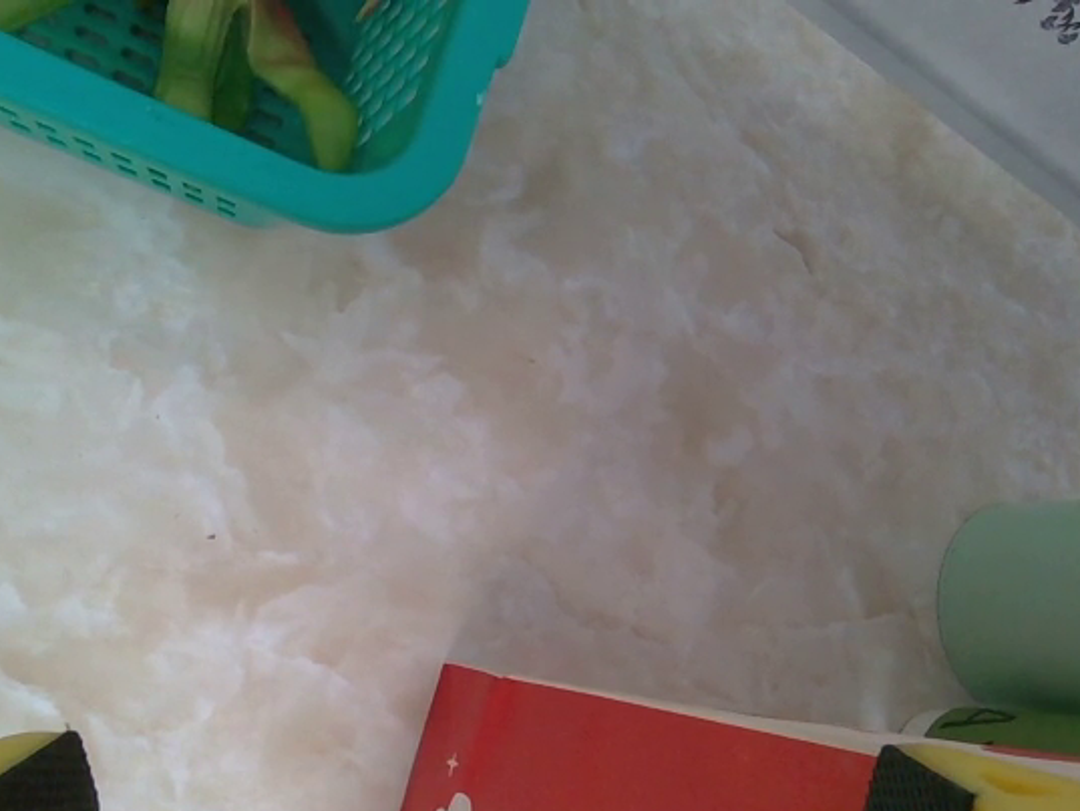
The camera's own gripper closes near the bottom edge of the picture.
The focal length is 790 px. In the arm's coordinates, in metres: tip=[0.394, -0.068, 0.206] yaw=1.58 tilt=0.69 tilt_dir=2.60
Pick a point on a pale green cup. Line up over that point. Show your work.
Pale green cup: pixel (1034, 582)
Spot straight below the gripper: (257, 650)
Gap right in the image ≈ 0.319 m
Gap up in the image ≈ 0.024 m
Image right, in the arm's axes = (cos(yaw), sin(yaw)) = (cos(1.58), sin(1.58)) = (-0.009, 1.000)
Image up, in the arm's axes = (-sin(yaw), cos(yaw)) = (-1.000, -0.009)
Move = gap right × image right + gap up × image up = 0.319 × (-0.009, 1.000) + 0.024 × (-1.000, -0.009) = (-0.027, 0.319) m
Target = tip + move = (0.394, -0.068) + (-0.027, 0.319) = (0.367, 0.251) m
Distance to move = √((-0.027)² + 0.319²) = 0.320 m
Lined up to begin with (within 0.02 m)? 0.320 ≥ 0.02, so no
